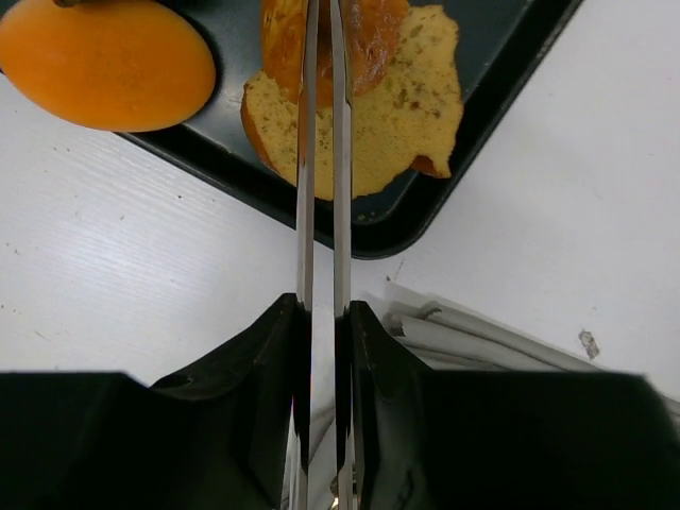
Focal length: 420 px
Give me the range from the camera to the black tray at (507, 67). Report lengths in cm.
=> 22.8 cm
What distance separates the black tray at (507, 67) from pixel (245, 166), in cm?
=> 15.5 cm
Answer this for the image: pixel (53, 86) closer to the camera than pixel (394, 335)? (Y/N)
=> Y
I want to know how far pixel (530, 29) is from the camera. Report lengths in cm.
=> 22.3 cm
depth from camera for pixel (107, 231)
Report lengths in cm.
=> 24.4 cm
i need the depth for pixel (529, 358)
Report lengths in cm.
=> 31.1 cm
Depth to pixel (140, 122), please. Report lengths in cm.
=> 18.8 cm
